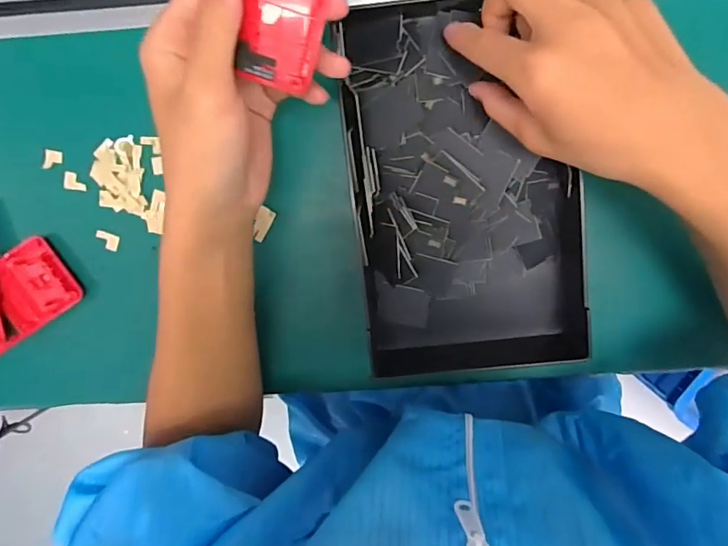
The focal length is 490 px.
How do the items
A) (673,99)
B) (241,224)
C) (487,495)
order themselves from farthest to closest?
(241,224) > (487,495) > (673,99)

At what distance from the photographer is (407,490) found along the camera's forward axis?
0.270 m

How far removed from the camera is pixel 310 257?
1.451 feet

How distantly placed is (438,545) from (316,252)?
0.265m

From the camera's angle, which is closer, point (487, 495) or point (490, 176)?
point (487, 495)

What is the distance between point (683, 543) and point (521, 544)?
86 millimetres

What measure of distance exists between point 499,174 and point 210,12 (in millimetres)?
208

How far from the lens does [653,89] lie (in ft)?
0.760

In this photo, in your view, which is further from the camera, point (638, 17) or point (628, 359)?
point (628, 359)

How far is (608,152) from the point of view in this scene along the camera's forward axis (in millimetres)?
255

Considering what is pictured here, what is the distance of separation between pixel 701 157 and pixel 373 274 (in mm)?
228

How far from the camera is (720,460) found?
29.1cm

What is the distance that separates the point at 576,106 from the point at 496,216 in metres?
0.120

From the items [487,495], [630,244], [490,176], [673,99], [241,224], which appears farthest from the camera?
[630,244]

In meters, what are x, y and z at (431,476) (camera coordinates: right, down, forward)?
(0.038, 0.115, 0.277)

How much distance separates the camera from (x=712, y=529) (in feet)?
0.764

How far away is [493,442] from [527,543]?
2.92 inches

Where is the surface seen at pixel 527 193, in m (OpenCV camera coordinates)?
(0.120, -0.058, 0.353)

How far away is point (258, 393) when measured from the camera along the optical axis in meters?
0.402

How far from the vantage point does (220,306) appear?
321 millimetres

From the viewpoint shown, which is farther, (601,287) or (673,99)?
(601,287)

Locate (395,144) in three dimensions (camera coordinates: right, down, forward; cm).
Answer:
(2.2, -9.0, 34.0)

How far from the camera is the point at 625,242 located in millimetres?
387
